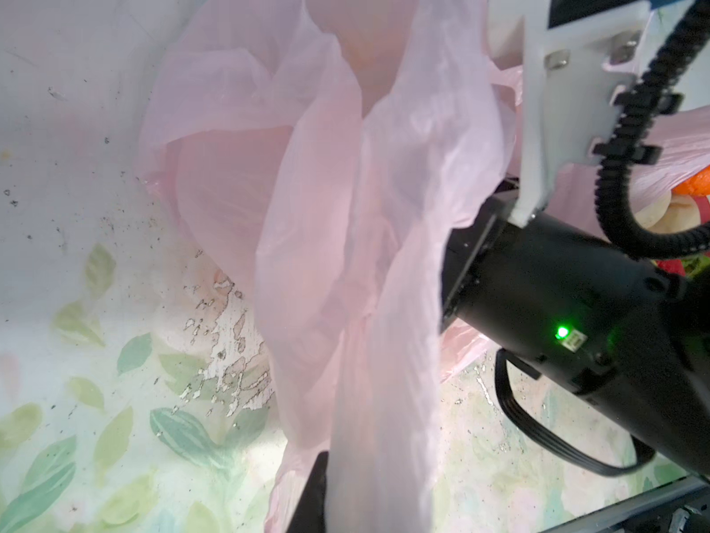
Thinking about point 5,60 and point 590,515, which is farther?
point 590,515

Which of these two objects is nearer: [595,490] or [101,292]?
[101,292]

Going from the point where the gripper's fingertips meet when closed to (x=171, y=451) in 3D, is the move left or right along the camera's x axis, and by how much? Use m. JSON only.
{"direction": "left", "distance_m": 0.121}

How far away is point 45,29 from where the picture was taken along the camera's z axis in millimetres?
193

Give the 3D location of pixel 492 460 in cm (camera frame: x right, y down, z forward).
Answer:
(13.5, 17.9, 28.5)

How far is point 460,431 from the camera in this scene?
27.5 cm

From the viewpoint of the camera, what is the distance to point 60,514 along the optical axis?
16.5 centimetres

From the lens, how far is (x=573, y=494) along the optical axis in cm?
32.3

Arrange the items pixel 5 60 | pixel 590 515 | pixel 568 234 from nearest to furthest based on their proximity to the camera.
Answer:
pixel 568 234 → pixel 5 60 → pixel 590 515

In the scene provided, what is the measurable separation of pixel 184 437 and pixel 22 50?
24.7cm

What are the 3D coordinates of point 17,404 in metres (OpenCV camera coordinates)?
(-0.199, 0.075, 0.165)

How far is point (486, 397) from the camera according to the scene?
29.0cm

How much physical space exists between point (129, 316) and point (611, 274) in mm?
251

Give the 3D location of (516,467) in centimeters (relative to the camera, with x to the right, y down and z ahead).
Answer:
(16.5, 19.3, 29.5)

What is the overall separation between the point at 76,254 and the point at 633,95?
27.7 centimetres

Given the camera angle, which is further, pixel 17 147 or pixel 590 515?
pixel 590 515

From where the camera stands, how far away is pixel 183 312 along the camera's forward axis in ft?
0.662

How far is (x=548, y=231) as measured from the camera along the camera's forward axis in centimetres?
11.3

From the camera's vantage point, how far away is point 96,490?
173 millimetres

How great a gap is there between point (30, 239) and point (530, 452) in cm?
44.7

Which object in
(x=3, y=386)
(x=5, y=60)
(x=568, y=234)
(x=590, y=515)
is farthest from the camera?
(x=590, y=515)

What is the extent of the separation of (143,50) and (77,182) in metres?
0.096

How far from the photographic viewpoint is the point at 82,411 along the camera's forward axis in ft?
0.575

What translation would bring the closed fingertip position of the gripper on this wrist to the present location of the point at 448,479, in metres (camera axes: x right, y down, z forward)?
(0.090, 0.126, 0.175)

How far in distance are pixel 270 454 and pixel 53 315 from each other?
0.537ft

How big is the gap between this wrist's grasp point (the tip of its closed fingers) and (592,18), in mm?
143

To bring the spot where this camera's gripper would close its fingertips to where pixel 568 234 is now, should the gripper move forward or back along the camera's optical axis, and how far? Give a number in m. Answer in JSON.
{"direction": "forward", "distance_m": 0.024}
